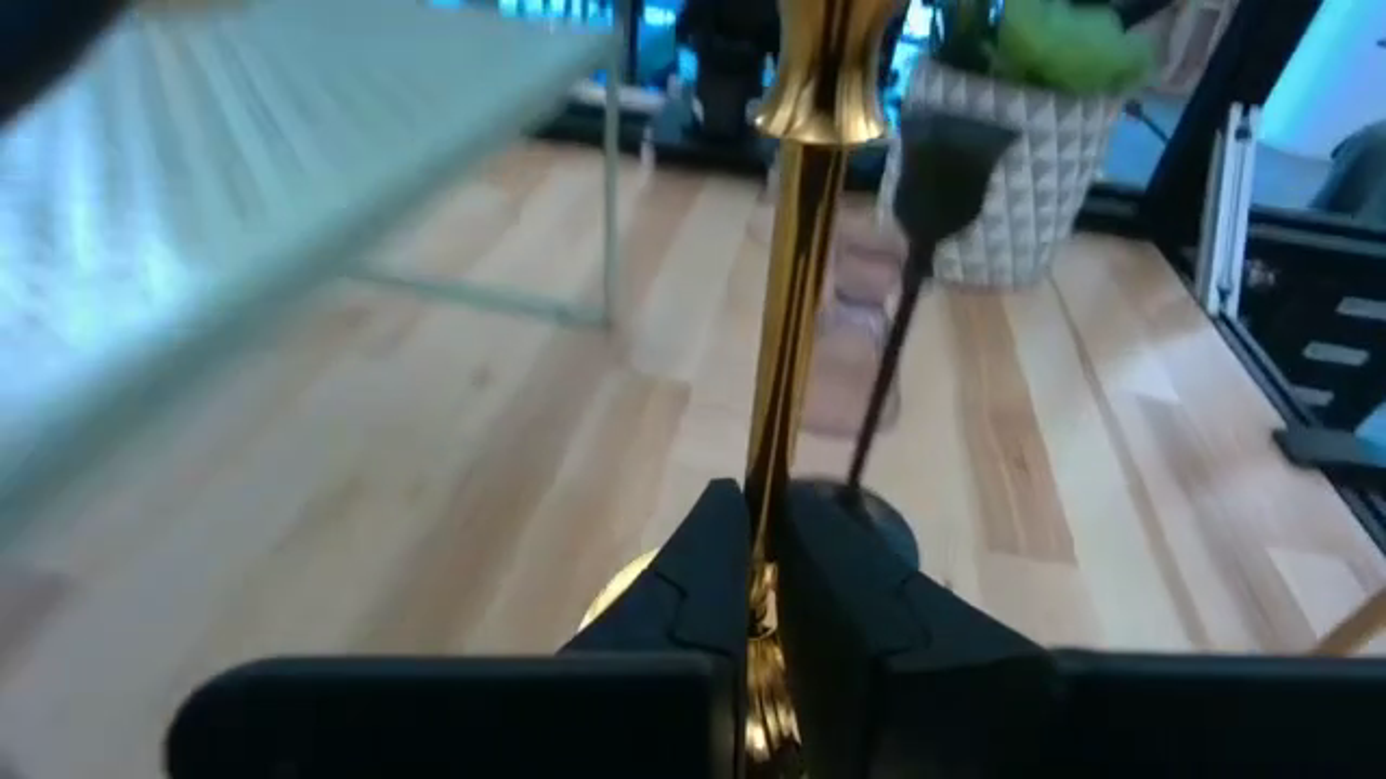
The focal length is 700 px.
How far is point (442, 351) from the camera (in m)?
0.366
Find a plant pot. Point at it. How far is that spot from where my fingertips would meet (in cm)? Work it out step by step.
Where the fingertips would meet: at (762, 520), depth ≈ 11.0 cm
Plant pot: at (999, 256), depth ≈ 45.7 cm
Ahead = object depth - fingertip depth = 45.7 - 11.0 = 34.7 cm
Right of the fingertips ≈ 18.7 cm
Down from the fingertips ≈ -11.1 cm
Straight-line distance = √(ahead² + right² + down²) = √(34.7² + 18.7² + (-11.1)²) = 41.0 cm
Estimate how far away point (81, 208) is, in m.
0.137
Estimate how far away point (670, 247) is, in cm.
48.1
